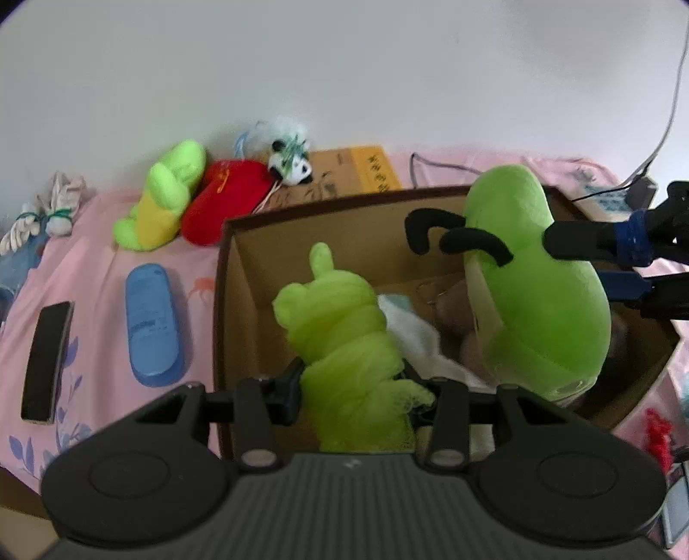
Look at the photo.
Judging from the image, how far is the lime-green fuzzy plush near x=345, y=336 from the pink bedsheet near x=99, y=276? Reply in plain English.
Just about 39.6 centimetres.
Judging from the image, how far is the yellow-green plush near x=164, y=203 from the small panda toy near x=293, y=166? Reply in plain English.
Just about 18.1 centimetres.
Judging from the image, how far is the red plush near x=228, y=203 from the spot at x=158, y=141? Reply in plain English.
Just about 22.8 centimetres.
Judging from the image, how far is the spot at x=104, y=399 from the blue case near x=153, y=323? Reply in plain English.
Just about 10.0 centimetres.
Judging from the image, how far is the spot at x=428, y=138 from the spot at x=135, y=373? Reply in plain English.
Just about 54.9 centimetres.
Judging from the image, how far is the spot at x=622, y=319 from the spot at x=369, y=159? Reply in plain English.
Just about 41.6 centimetres.
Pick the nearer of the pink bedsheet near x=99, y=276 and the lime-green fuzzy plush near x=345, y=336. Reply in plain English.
It's the lime-green fuzzy plush.
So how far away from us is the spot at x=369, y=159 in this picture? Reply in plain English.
Around 48.2 centimetres.
